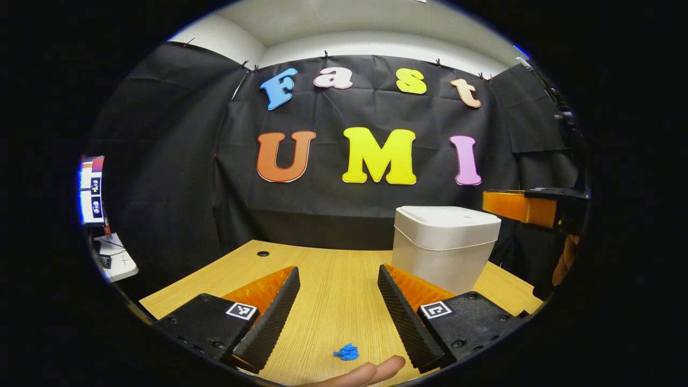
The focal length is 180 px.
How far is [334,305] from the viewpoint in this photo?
0.350 meters

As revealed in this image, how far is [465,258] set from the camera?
8.82 inches

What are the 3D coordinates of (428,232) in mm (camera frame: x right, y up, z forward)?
(136, -61, 236)

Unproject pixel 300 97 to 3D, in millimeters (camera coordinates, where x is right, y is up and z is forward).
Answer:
(-219, 619, 764)

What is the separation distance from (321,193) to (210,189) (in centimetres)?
60.7

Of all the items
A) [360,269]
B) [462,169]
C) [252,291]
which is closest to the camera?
[252,291]

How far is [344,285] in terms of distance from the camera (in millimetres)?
450

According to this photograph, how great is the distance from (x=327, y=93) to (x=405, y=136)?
0.489m

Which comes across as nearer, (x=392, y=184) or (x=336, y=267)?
(x=336, y=267)

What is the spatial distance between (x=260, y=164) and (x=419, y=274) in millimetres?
791

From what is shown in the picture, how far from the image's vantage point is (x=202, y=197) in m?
0.675

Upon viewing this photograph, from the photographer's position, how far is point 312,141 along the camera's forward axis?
753mm

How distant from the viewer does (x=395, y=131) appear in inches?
29.53

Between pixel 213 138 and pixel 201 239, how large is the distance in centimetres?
62.1

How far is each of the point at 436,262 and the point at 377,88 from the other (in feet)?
3.186

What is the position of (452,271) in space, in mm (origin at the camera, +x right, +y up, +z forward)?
(197, -149, 230)

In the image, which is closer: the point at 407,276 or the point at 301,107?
the point at 407,276

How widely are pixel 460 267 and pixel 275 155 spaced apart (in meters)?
0.826

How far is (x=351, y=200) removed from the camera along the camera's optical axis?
29.15 inches

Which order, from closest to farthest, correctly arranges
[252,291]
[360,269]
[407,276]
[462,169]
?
1. [252,291]
2. [407,276]
3. [360,269]
4. [462,169]

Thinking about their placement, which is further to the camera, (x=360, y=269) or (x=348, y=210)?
(x=348, y=210)

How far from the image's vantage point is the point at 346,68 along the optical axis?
763 mm

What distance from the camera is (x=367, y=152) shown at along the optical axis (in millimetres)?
752
